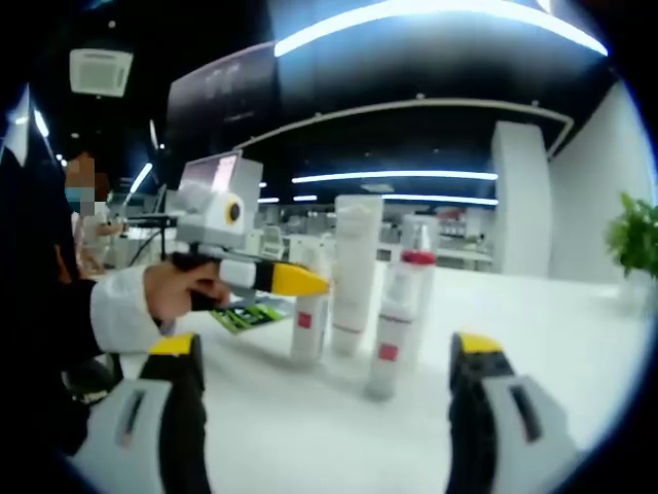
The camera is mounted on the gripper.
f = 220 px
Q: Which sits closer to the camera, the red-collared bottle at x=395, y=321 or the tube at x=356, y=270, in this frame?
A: Closer: the red-collared bottle
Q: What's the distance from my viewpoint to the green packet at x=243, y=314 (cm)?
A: 33.4 cm, roughly.
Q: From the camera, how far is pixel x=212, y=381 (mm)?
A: Around 158 mm.
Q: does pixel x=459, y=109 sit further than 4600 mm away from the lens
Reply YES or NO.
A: NO
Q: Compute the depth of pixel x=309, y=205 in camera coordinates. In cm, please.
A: Around 544.7 cm.
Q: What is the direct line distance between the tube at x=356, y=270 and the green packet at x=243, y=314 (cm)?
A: roughly 22.2 cm
